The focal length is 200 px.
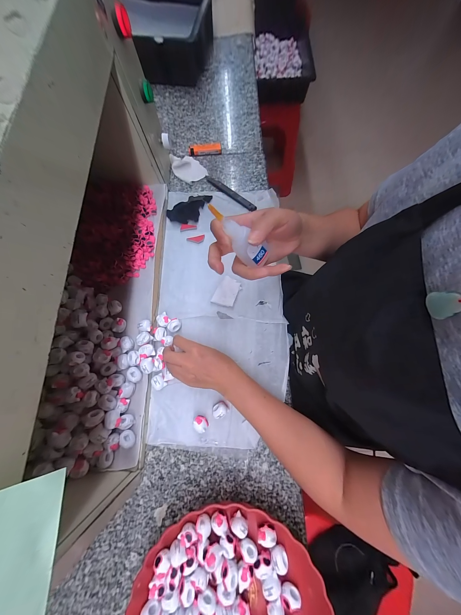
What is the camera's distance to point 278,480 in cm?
31.4

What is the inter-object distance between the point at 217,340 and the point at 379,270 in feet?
0.854

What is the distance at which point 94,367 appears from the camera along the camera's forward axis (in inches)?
12.98

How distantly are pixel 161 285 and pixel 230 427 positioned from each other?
0.936 feet

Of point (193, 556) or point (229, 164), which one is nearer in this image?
point (193, 556)

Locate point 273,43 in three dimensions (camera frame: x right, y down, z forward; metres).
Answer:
(0.217, -1.328, 1.010)

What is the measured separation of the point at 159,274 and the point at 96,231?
6.03 inches

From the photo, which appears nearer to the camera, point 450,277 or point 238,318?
point 450,277

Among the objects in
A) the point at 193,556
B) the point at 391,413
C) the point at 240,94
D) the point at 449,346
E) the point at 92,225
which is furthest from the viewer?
the point at 240,94

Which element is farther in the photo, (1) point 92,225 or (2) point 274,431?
(1) point 92,225

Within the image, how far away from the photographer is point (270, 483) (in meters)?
0.313

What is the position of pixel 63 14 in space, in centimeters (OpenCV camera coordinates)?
(-19.2, -33.8, 23.2)

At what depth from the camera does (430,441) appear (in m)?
0.155

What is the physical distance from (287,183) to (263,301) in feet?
4.107

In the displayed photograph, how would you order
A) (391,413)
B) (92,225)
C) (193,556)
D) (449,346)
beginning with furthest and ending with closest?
(92,225) > (193,556) > (391,413) > (449,346)

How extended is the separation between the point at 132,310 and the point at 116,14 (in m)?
0.414

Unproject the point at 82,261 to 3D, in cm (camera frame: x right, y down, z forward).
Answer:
(-28.5, -8.8, 38.6)

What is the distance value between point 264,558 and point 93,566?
0.823 feet

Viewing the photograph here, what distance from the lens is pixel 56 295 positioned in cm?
17.1

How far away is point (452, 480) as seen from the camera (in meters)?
0.146

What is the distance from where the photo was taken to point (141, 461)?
31.6 centimetres

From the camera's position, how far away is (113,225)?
1.335 ft

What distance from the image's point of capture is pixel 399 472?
20.0cm
